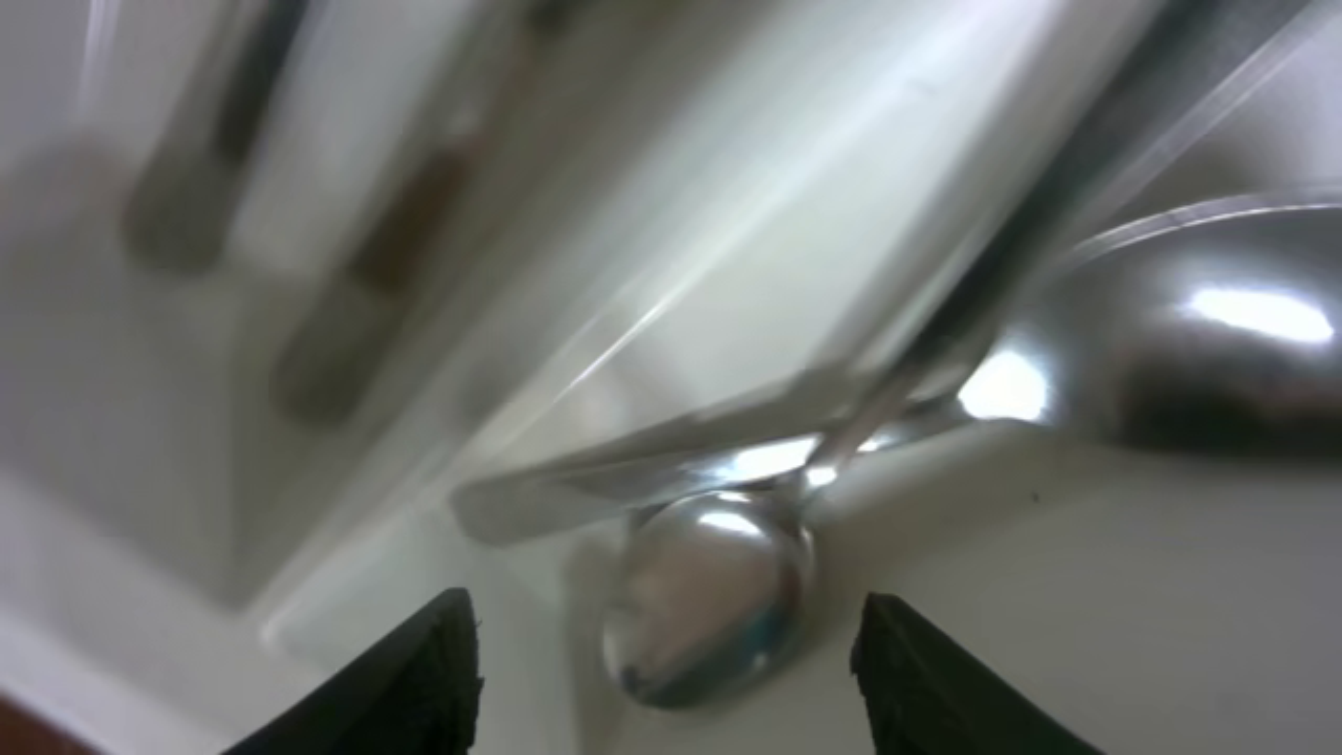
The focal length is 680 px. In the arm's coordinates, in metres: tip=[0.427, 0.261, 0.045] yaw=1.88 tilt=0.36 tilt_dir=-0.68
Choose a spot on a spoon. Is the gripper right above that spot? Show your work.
Spoon: at (716, 586)
Where the gripper would land: (739, 416)
Gap right in the image ~ 0.000 m
Gap up in the image ~ -0.040 m
Image right, in the arm's axes = (cos(yaw), sin(yaw)) = (cos(1.88), sin(1.88)) = (-0.304, 0.953)
Image up, in the arm's axes = (-sin(yaw), cos(yaw)) = (-0.953, -0.304)
Move = gap right * image right + gap up * image up = 0.000 * (-0.304, 0.953) + (-0.040) * (-0.953, -0.304) = (0.038, 0.012) m
Target = tip + move = (0.427, 0.261) + (0.038, 0.012) = (0.465, 0.273) m
Length of the move = sqrt(0.038**2 + 0.012**2) = 0.040 m
Lined up (within 0.02 m)? 0.040 >= 0.02, so no
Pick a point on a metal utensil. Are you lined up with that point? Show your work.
Metal utensil: at (1213, 49)
Where the gripper would land: (739, 416)
Gap right in the image ~ 0.053 m
Gap up in the image ~ 0.068 m
Image right, in the arm's axes = (cos(yaw), sin(yaw)) = (cos(1.88), sin(1.88)) = (-0.304, 0.953)
Image up, in the arm's axes = (-sin(yaw), cos(yaw)) = (-0.953, -0.304)
Move = gap right * image right + gap up * image up = 0.053 * (-0.304, 0.953) + 0.068 * (-0.953, -0.304) = (-0.081, 0.030) m
Target = tip + move = (0.427, 0.261) + (-0.081, 0.030) = (0.346, 0.291) m
Length of the move = sqrt((-0.081)**2 + 0.030**2) = 0.086 m
Lined up (within 0.02 m)? 0.086 >= 0.02, so no
